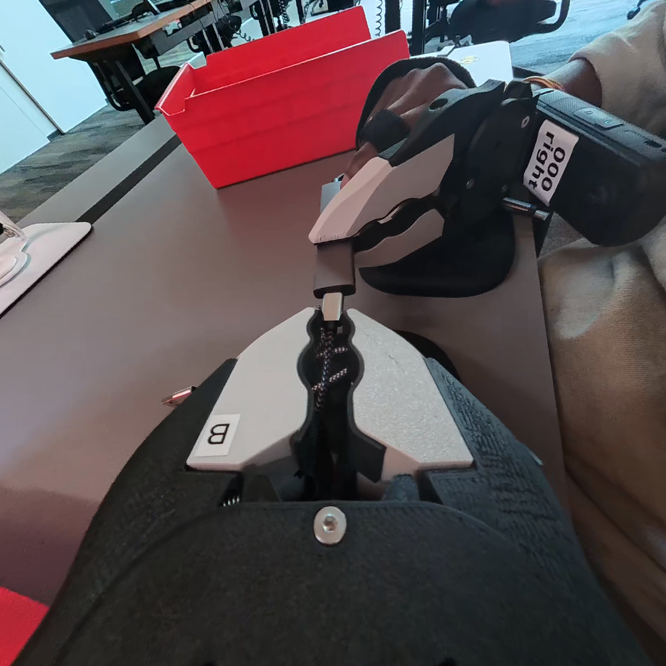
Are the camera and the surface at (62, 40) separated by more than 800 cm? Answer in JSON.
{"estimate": false}
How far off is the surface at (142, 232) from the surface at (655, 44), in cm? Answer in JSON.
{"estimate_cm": 52.8}
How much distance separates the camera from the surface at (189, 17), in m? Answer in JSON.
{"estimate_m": 2.002}
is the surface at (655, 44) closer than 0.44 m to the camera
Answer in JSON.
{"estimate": true}
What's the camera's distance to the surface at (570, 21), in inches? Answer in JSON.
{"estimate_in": 91.9}
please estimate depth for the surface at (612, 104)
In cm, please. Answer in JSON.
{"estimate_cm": 22.2}
